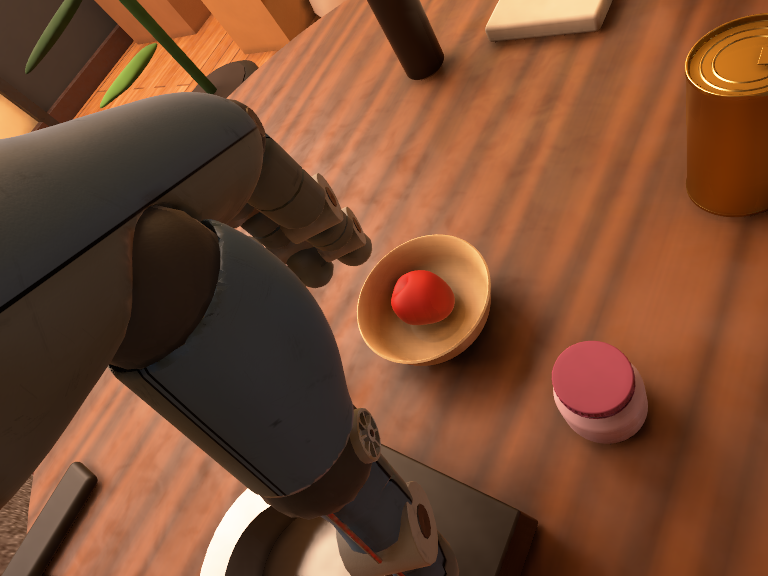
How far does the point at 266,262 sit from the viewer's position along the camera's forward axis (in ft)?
0.410

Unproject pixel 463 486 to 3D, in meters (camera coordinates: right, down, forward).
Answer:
(0.051, 0.127, 0.327)

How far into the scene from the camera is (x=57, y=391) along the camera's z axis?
8.2 centimetres

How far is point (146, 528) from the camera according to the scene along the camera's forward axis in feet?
1.629

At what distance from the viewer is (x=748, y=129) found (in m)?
0.309

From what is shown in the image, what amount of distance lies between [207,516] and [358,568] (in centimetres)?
34.5

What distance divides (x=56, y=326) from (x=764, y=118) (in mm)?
369

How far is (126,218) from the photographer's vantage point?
103mm

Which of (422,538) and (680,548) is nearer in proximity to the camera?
(422,538)

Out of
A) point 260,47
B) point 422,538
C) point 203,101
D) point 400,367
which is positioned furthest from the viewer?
point 260,47

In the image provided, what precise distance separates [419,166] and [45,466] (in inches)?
22.46

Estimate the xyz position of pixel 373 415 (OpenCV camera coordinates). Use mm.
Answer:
(-9, 110, 440)

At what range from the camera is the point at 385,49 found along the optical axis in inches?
27.93

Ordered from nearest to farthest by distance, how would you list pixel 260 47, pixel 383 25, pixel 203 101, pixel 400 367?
pixel 203 101, pixel 400 367, pixel 383 25, pixel 260 47

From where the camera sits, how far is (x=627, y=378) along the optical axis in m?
0.303

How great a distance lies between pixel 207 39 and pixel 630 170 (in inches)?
130.01

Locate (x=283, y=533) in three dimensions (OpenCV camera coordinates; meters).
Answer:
(-0.058, 0.140, 0.292)

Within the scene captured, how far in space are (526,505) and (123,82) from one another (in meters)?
1.670

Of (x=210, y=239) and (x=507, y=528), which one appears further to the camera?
(x=507, y=528)

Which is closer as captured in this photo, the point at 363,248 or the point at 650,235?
the point at 363,248

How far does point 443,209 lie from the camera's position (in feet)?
1.696

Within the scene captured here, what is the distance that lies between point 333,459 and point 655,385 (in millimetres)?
289

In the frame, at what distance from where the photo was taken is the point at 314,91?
0.743 meters
